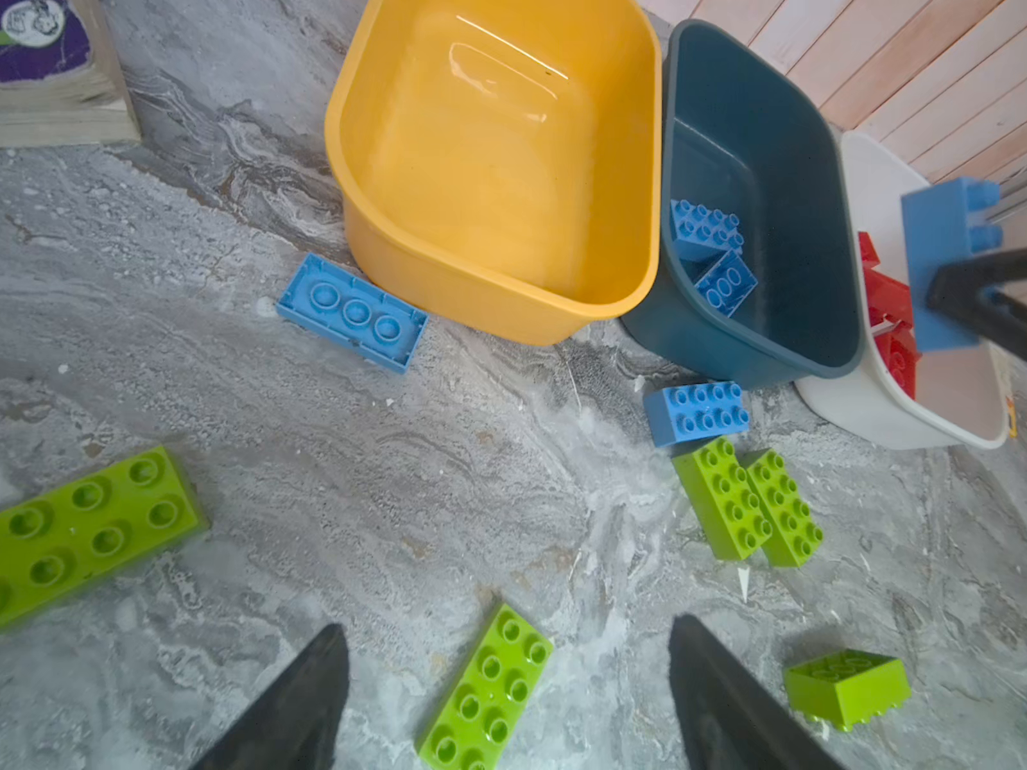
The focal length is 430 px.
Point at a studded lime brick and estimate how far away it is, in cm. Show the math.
Location: (18, 559)
Endpoints: (45, 494), (84, 584)
Span in pixels = sqrt((84 - 45)^2 + (584 - 494)^2) = 98 px
Physical span ≈ 3.1 cm
Depth = focal length * physical span / span in pixels = 430 * 3.1 / 98 = 13.6 cm
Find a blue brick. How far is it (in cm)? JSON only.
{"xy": [331, 300], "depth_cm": 21.2}
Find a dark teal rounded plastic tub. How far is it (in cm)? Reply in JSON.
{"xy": [750, 151], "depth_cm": 37.9}
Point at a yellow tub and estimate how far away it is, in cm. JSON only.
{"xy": [493, 140], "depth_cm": 28.9}
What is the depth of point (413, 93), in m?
0.27
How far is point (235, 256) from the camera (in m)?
0.21
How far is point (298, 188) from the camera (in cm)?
23.0
